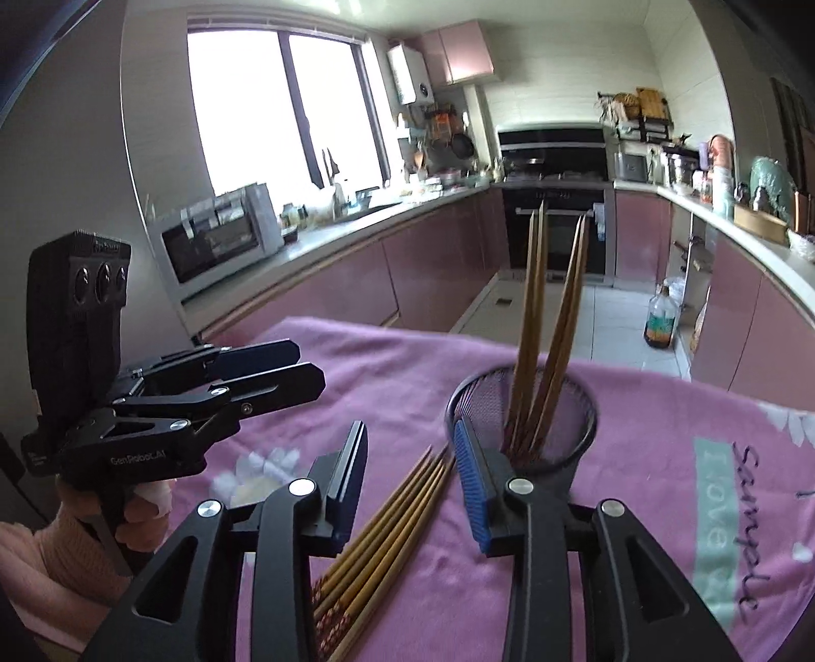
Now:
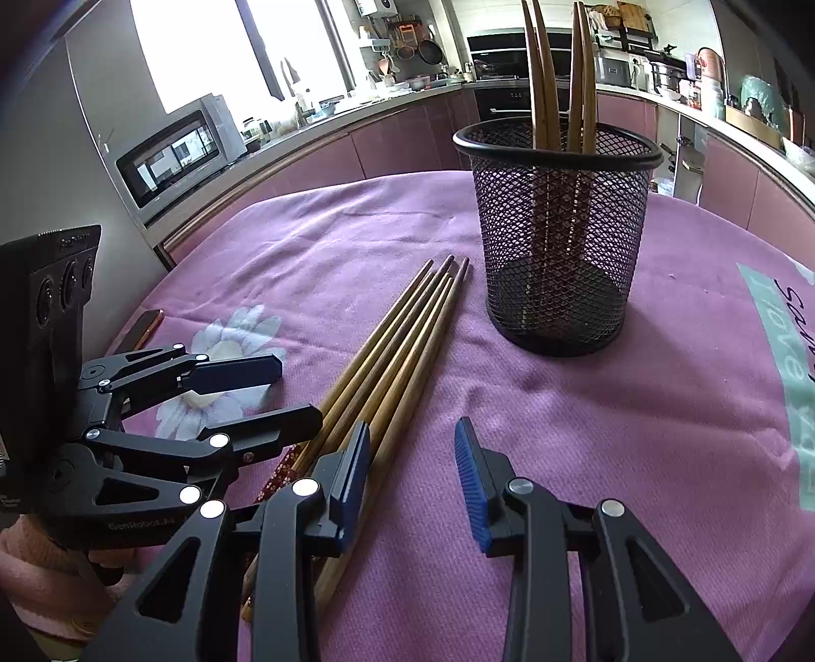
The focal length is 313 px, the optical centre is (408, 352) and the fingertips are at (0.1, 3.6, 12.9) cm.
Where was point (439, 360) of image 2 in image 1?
[422, 537]
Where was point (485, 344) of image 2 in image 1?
[456, 527]
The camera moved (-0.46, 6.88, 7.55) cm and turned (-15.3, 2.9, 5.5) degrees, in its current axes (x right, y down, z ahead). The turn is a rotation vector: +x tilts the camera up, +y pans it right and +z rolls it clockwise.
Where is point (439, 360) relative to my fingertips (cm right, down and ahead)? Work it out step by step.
Match in image 1: (422, 537)
Lens distortion: too large to triangulate
Depth ≈ 15.0 cm
Right of the camera = (x - centre x) * depth / focal length = (439 - 408) * 15.0 / 313 = 1.5 cm
Down from the camera = (y - centre y) * depth / focal length = (360 - 352) * 15.0 / 313 = 0.4 cm
From the fingertips = (right, down, depth) - fingertips = (1.5, 0.4, 15.0) - (0.1, 3.6, 12.9) = (1.4, -3.2, 2.1) cm
If I closed now, would that point be between the fingertips? no
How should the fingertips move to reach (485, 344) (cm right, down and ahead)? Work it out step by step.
Match in image 1: (456, 527)
Lens distortion: too large to triangulate
Depth ≈ 14.9 cm
Right of the camera = (x - centre x) * depth / focal length = (485 - 408) * 14.9 / 313 = 3.7 cm
Down from the camera = (y - centre y) * depth / focal length = (344 - 352) * 14.9 / 313 = -0.4 cm
From the fingertips = (right, down, depth) - fingertips = (3.7, -0.4, 14.9) - (0.1, 3.6, 12.9) = (3.6, -4.0, 2.0) cm
If I closed now, would that point be between the fingertips? no
